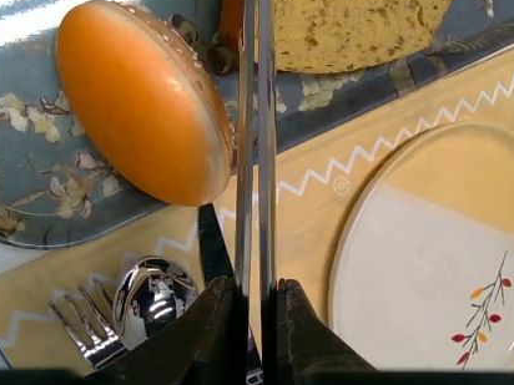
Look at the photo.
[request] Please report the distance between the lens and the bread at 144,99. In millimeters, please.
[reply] 168 mm.
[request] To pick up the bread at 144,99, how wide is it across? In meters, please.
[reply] 0.051 m.
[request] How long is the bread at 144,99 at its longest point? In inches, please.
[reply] 3.3 in.
